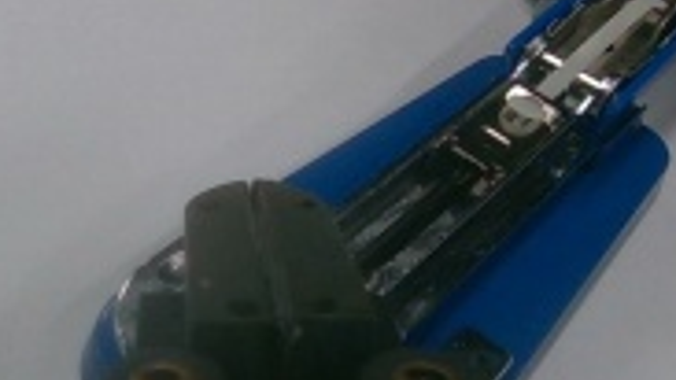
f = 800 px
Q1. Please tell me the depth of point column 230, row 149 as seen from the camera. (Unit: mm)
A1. 178 millimeters

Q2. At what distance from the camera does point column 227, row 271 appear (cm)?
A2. 8.8 centimeters

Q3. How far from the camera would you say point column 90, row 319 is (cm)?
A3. 13.9 centimeters

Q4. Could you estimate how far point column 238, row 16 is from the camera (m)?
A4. 0.213 meters

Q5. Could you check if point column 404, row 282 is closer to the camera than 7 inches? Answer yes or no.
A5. yes

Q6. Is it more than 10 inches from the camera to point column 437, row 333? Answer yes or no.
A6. no

